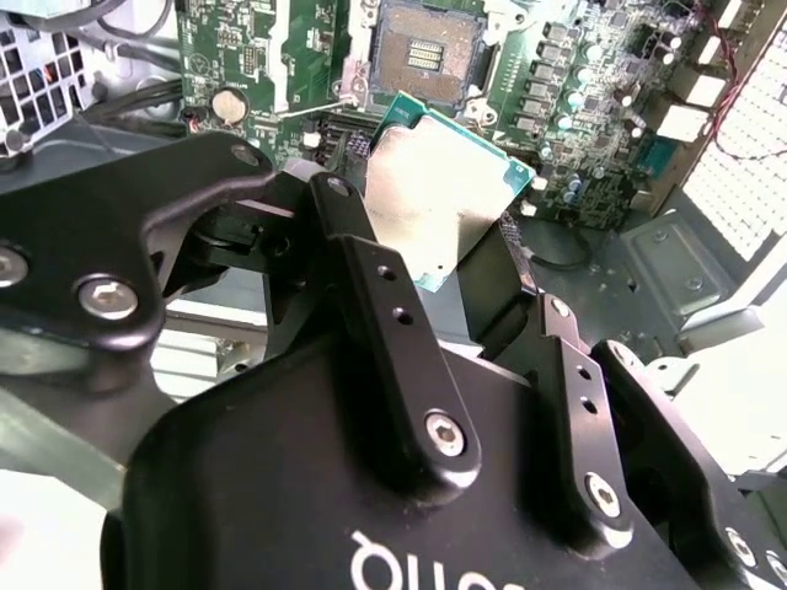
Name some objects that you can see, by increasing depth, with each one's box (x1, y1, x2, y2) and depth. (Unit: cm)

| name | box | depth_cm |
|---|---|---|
| red wire | [694, 2, 787, 161] | 25.6 |
| black cable | [97, 0, 173, 41] | 28.7 |
| green motherboard | [178, 0, 701, 229] | 28.8 |
| black cable | [66, 30, 107, 50] | 29.1 |
| black cable | [117, 44, 181, 73] | 30.4 |
| black cable | [529, 227, 593, 272] | 32.6 |
| black cable | [96, 117, 187, 139] | 33.0 |

